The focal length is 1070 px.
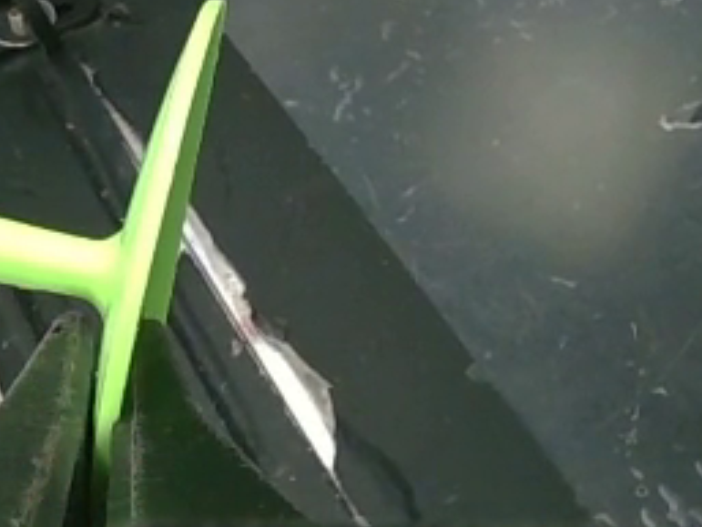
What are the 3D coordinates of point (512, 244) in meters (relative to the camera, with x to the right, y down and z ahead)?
(0.056, -0.007, 0.399)

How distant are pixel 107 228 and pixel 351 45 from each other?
0.432 ft

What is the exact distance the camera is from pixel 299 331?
370 millimetres

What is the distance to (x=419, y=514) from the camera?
33.9cm

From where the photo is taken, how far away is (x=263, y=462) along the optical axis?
347 millimetres

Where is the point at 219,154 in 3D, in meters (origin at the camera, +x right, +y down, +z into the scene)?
(-0.051, -0.042, 0.411)

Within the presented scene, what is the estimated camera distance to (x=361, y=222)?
398 millimetres

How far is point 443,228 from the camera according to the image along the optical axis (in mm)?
400

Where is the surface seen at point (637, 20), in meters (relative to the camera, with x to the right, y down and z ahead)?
(0.117, -0.102, 0.466)

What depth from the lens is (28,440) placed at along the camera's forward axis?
9.5cm

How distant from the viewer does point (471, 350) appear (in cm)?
37.3

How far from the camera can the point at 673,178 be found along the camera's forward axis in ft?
1.38

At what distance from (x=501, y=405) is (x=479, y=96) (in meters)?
0.14

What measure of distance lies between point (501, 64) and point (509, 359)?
5.34 inches

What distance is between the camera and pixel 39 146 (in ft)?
1.35

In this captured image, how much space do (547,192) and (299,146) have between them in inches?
3.68

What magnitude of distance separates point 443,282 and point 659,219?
0.08 m

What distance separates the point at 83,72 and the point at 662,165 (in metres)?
0.23
